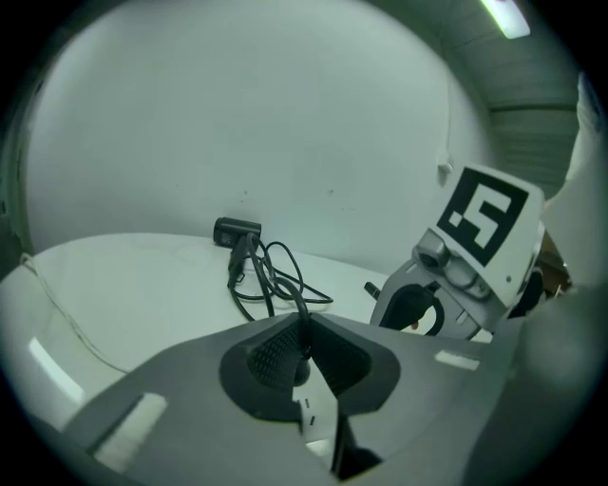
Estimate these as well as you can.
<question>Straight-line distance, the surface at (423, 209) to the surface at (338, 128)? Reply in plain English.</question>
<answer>Somewhere around 50.1 centimeters.</answer>
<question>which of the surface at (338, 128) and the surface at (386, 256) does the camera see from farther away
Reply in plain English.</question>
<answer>Looks like the surface at (386, 256).</answer>
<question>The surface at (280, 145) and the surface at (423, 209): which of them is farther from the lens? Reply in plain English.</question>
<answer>The surface at (423, 209), by depth.</answer>
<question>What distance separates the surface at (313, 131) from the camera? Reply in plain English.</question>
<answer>Roughly 34.9 centimeters.</answer>
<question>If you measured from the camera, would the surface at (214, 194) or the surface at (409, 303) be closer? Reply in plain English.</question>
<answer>That would be the surface at (409, 303).</answer>
